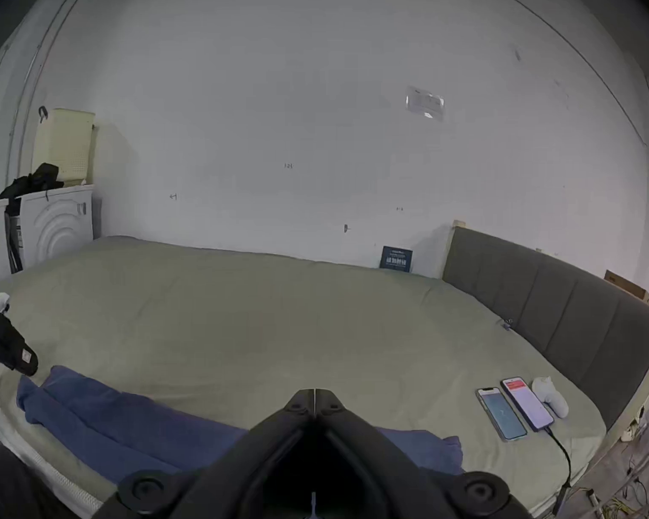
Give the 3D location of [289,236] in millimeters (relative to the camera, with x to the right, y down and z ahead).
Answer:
(-179, -121, 1245)

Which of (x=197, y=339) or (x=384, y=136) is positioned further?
(x=384, y=136)

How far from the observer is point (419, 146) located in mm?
1156

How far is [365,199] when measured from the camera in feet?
3.998

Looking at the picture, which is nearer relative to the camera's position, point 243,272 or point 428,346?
point 428,346

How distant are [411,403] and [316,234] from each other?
0.989 m

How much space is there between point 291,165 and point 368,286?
0.707m

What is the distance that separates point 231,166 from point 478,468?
1.414 meters

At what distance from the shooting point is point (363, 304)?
739mm

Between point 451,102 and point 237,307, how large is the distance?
1.495 m

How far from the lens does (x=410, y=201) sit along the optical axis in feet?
4.027

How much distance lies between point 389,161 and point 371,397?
1.129 m

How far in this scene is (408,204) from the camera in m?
1.231

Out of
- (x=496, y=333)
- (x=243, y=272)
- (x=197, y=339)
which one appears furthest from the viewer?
(x=243, y=272)

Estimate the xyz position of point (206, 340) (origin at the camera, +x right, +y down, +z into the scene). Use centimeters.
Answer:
(-24.3, 16.2, 43.9)

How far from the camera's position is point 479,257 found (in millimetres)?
923

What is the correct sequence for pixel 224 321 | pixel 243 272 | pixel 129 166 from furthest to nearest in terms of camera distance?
pixel 129 166
pixel 243 272
pixel 224 321

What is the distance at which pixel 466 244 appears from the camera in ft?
3.422

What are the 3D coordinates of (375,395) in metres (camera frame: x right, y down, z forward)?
(0.091, 0.236, 0.371)

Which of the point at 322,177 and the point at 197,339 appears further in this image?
the point at 322,177

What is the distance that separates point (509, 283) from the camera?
707 mm

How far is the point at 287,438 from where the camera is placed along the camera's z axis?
0.065 metres

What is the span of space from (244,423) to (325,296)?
52.0 cm
